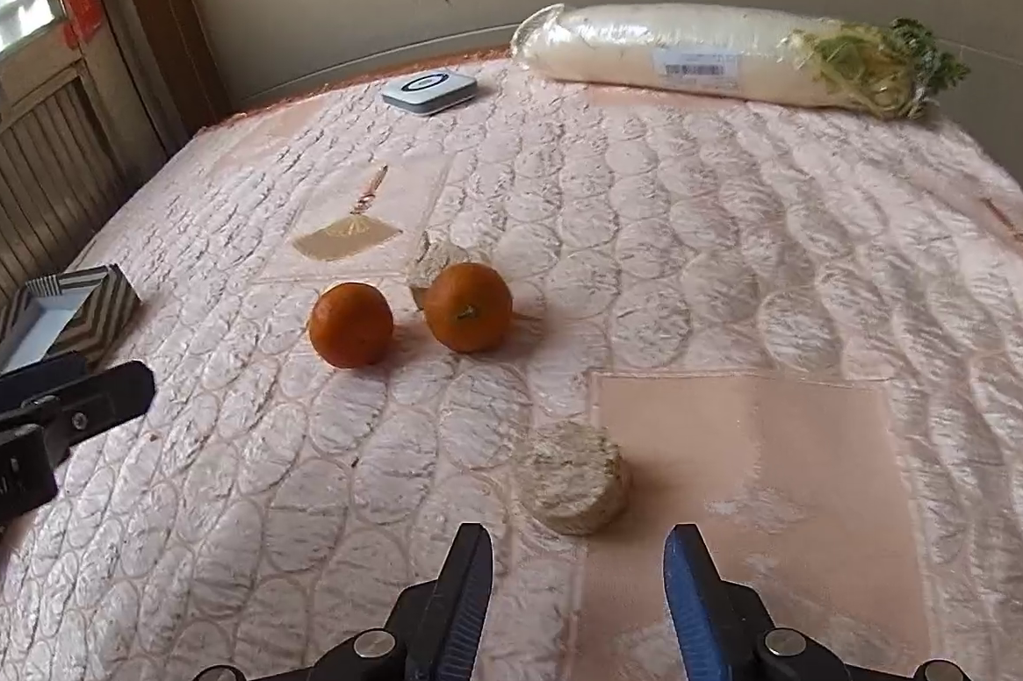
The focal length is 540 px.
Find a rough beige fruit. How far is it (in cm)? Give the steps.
Position in the image: (572, 476)
Endpoints: (531, 437), (612, 519)
Span in pixels = √((612 - 531)² + (519 - 437)²) = 115 px
Real span ≈ 3.2 cm
Distance = focal length · real span / span in pixels = 540 · 3.2 / 115 = 15.0 cm
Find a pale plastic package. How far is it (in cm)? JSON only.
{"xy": [757, 55], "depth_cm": 28.6}
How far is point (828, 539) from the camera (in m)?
0.14
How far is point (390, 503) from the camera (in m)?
0.17
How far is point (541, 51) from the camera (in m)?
0.35
